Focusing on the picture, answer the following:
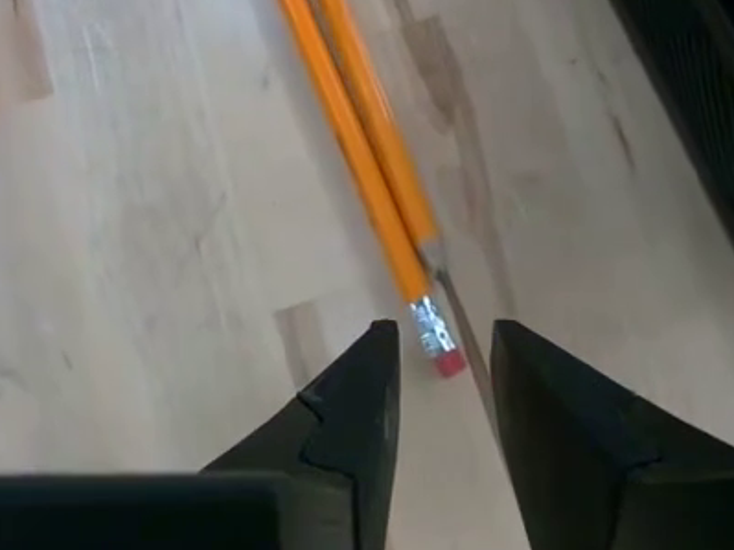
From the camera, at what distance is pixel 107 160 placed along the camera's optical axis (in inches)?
6.50

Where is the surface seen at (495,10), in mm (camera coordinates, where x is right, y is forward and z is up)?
(34, 155, 70)

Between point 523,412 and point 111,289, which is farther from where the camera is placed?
point 111,289

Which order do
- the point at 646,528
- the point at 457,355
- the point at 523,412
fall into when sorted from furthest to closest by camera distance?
the point at 457,355
the point at 523,412
the point at 646,528

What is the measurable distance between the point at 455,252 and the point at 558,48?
0.060 m

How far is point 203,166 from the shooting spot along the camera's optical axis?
0.161 m

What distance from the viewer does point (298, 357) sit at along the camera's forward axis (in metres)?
0.152

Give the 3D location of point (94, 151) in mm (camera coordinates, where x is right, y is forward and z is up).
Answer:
(-74, 166, 34)

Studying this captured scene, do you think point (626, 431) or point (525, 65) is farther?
point (525, 65)

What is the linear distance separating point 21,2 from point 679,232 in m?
0.191

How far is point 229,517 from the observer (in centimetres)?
3.7

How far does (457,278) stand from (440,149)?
0.033 metres

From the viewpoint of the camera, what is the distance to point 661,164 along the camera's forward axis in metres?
0.145

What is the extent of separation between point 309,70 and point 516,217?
0.219 ft

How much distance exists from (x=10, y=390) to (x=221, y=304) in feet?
0.198

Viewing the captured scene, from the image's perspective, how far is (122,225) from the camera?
16.2cm

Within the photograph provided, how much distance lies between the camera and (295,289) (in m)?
0.154

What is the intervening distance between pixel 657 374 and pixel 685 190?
46 millimetres

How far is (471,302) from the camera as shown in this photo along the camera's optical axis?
148mm

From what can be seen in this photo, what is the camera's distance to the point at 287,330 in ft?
0.503

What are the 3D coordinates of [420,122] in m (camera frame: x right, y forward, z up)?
(0.014, 0.154, 0.040)

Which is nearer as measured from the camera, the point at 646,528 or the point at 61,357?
the point at 646,528

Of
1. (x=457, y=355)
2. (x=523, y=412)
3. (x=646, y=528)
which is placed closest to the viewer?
(x=646, y=528)
